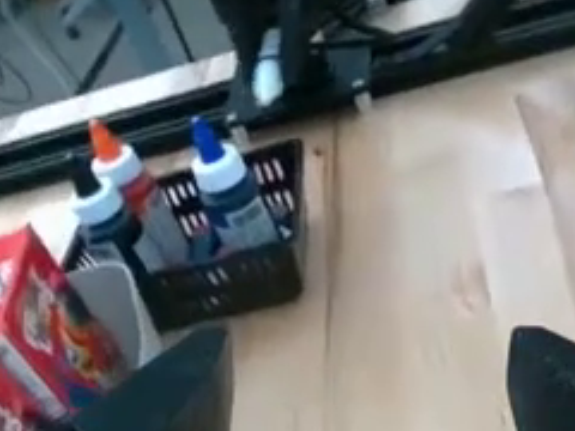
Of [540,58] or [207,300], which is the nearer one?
[207,300]

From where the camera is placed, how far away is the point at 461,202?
492 millimetres

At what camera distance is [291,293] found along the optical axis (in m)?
0.459

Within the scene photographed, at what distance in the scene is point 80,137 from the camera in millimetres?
735

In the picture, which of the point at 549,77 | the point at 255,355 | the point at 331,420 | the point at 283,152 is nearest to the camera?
the point at 331,420

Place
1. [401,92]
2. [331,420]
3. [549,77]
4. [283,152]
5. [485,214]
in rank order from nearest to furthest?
[331,420] → [485,214] → [283,152] → [549,77] → [401,92]

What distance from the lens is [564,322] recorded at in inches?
15.26

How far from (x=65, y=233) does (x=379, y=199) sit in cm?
26.2

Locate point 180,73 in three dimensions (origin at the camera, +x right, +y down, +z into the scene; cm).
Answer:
(-11.1, -14.9, 81.9)

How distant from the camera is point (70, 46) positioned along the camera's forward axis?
3558 mm

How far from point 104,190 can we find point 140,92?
0.378m

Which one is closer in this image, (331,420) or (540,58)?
(331,420)

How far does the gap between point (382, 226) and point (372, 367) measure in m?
0.120

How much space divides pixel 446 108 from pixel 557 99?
81 mm

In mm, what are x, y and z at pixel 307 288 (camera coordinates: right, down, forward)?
(13, 45, 473)

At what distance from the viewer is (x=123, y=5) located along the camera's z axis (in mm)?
2308

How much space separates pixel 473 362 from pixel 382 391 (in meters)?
0.048

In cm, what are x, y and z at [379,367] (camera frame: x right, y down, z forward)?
(4.8, 8.0, 40.4)

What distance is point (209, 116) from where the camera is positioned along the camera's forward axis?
67.6cm

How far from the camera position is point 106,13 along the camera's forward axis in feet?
12.146

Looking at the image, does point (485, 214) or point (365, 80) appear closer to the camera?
point (485, 214)

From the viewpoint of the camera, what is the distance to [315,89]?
2.094ft

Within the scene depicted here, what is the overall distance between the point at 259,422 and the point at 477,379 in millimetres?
113
